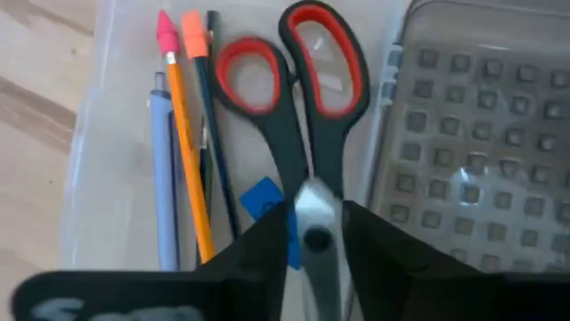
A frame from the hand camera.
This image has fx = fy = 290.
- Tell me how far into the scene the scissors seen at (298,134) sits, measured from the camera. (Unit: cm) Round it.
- It's about 13 centimetres away.
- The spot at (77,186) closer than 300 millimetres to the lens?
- Yes
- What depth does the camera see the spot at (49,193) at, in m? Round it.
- Estimated at 0.17 metres.
